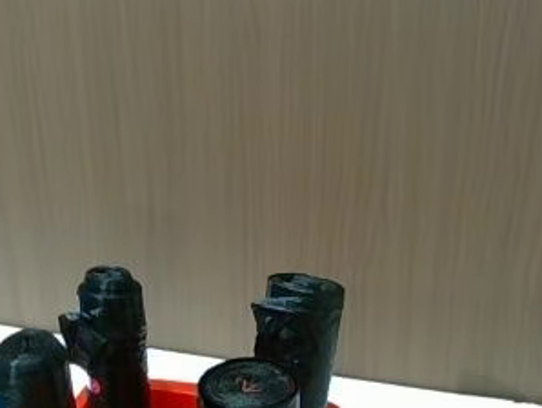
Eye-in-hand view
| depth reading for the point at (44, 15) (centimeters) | 62 |
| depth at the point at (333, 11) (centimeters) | 55 |
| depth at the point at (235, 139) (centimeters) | 60 |
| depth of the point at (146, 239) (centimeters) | 66 |
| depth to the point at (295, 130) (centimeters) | 59 |
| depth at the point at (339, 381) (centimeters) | 64 |
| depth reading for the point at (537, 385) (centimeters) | 60 |
